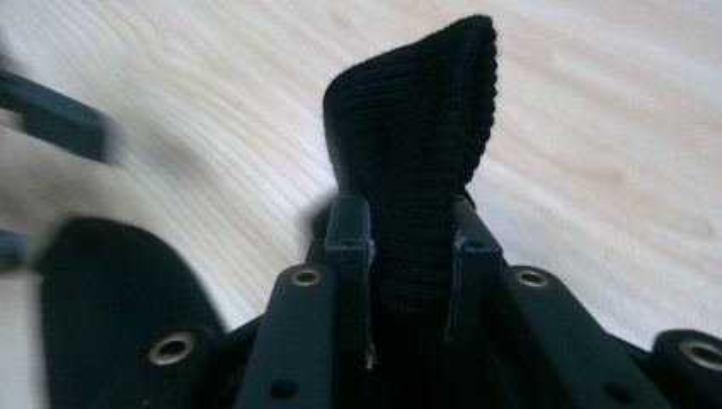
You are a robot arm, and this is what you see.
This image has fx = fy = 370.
Input: Depth estimate for point (x=482, y=196), please. Use mm.
Output: 188
Input: What's the additional depth of point (x=183, y=109) compared with point (x=210, y=186), in mm?
Output: 33
Input: Tell me if point (x=515, y=72) is nearer to the camera than 400 mm. (Y/N)
Output: Y
Input: From where this photo was taken, how far away is point (x=22, y=375), in mm?
Output: 162
Input: What is the depth value of point (x=264, y=167), in mm?
Output: 209
Input: Point (x=67, y=389) is how far from the camera, in mm?
Output: 154
